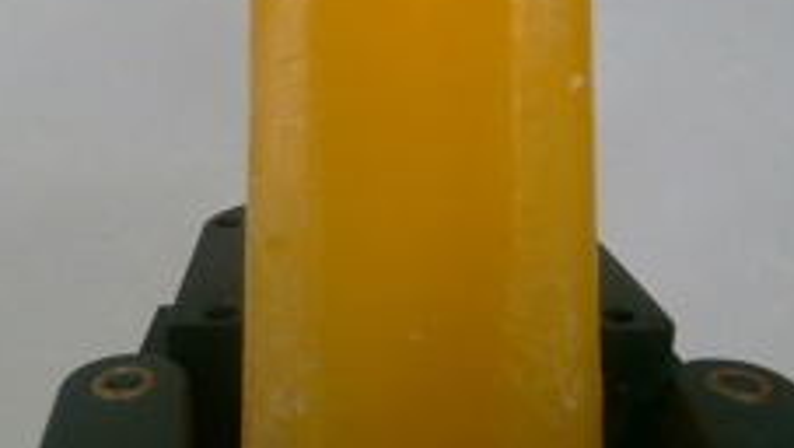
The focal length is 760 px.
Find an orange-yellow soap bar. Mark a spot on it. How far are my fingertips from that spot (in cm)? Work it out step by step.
Where the fingertips would meet: at (373, 251), depth ≈ 10.8 cm
Orange-yellow soap bar: at (424, 425), depth ≈ 7.0 cm
Forward = object depth - fingertip depth = 7.0 - 10.8 = -3.8 cm
Right of the fingertips ≈ 0.3 cm
Down from the fingertips ≈ 1.8 cm
Distance = sqrt(forward^2 + right^2 + down^2) = sqrt((-3.8)^2 + 0.3^2 + 1.8^2) = 4.2 cm
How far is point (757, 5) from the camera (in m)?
0.21
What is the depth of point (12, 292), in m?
0.17
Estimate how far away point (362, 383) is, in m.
0.07
